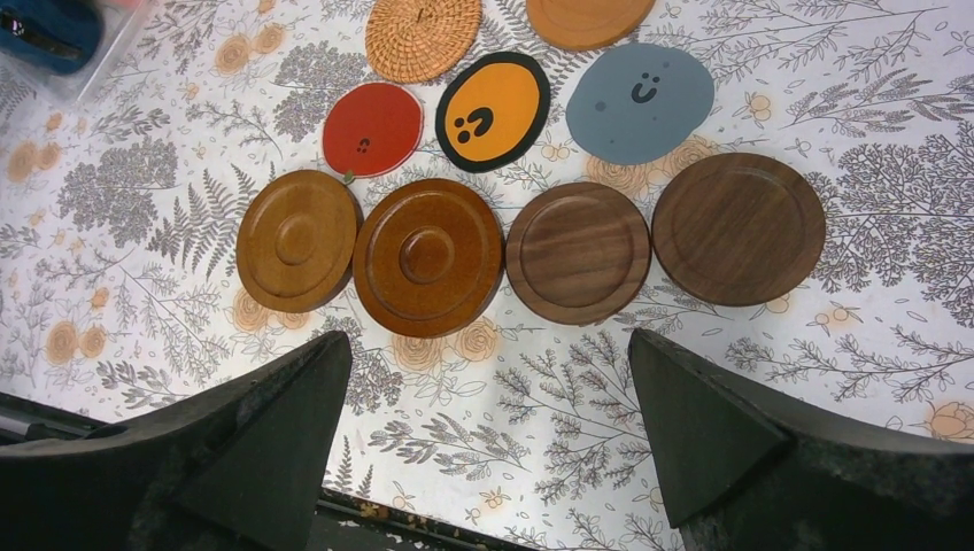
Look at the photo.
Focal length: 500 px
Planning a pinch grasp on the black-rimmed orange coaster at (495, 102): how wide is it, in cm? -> About 8.6 cm across.
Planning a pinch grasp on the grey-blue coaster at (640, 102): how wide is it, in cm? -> About 8.8 cm across.
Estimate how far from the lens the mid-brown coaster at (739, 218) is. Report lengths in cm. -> The mid-brown coaster at (739, 218) sits about 28.1 cm away.
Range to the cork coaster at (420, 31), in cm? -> It's roughly 37.9 cm from the lens.
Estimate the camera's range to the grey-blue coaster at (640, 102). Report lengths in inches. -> Its depth is about 12.4 in.
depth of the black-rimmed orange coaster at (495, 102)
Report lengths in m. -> Roughly 0.348 m.
